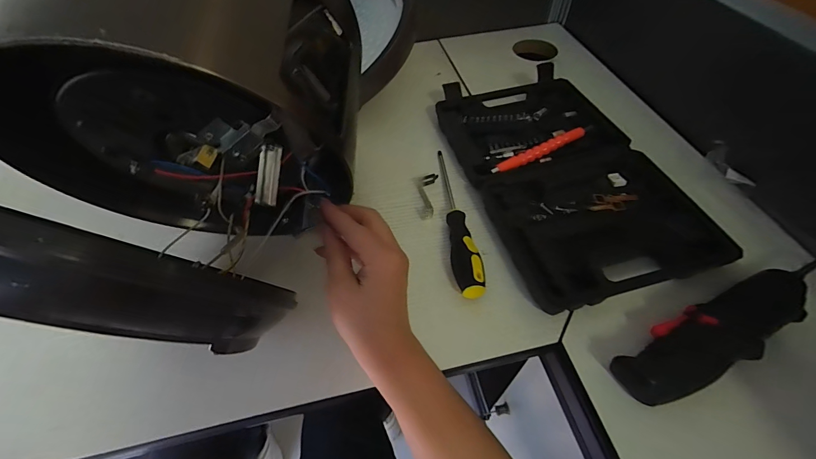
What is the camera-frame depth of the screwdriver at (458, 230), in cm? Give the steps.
Edges: (441, 151), (475, 299)
Real span parallel to the image plane ≈ 17.5 cm
Span in the image = √((475 - 441)² + (299 - 151)²) = 152 px
Focal length ≈ 350 px
Distance = focal length · real span / span in the image = 350 · 17.5 / 152 = 40.3 cm
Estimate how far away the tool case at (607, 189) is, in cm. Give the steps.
Edges: (442, 86), (740, 257)
Real span parallel to the image plane ≈ 42.9 cm
Span in the image = √((740 - 442)² + (257 - 86)²) = 344 px
Distance = focal length · real span / span in the image = 350 · 42.9 / 344 = 43.6 cm
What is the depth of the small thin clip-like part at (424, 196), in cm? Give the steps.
Edges: (428, 174), (422, 218)
Real span parallel to the image plane ≈ 5.5 cm
Span in the image = √((428 - 422)² + (218 - 174)²) = 44 px
Distance = focal length · real span / span in the image = 350 · 5.5 / 44 = 43.8 cm
